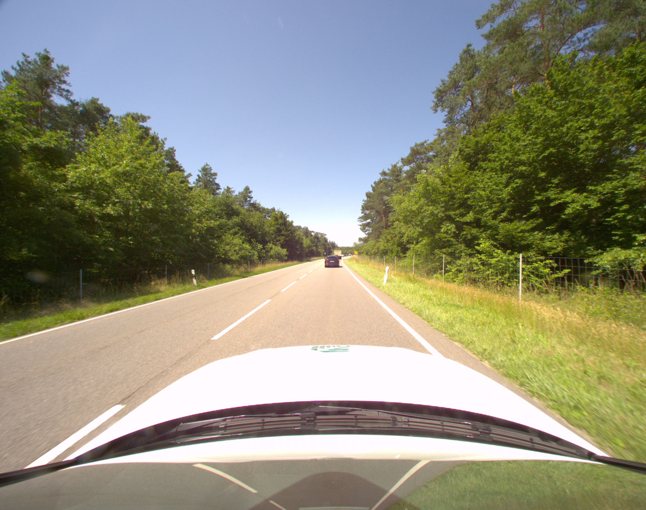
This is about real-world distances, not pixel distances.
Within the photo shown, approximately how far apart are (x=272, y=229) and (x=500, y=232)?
5115 cm

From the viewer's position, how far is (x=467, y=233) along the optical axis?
14.7m

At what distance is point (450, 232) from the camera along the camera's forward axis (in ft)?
48.7

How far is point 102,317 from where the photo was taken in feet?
20.7

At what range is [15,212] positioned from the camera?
940 cm

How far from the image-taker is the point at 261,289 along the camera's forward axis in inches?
440

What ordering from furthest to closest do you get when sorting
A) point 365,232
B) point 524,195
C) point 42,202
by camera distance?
point 365,232
point 524,195
point 42,202

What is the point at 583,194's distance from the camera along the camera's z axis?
1052 centimetres

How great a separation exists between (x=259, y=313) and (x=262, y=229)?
49.7 meters

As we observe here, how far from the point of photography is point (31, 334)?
4.96 m

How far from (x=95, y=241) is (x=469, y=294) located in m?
15.9

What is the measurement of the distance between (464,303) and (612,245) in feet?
30.6

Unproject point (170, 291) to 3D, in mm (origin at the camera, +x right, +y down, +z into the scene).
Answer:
(-6880, 1630, 10568)

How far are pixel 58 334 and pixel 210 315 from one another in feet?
9.23

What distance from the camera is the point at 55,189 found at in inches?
412

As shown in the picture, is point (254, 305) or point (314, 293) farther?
point (314, 293)

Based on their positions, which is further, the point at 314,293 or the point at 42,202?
the point at 42,202

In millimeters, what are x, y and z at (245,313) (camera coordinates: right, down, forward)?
(-2135, 1549, 6283)

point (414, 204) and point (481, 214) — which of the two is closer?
point (481, 214)

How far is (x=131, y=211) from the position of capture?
509 inches

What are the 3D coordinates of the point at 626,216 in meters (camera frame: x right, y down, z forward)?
(11.20, -1.39, 9.05)

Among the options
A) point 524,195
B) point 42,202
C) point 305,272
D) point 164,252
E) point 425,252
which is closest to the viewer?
point 42,202

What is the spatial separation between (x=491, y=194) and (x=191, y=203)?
2012 centimetres
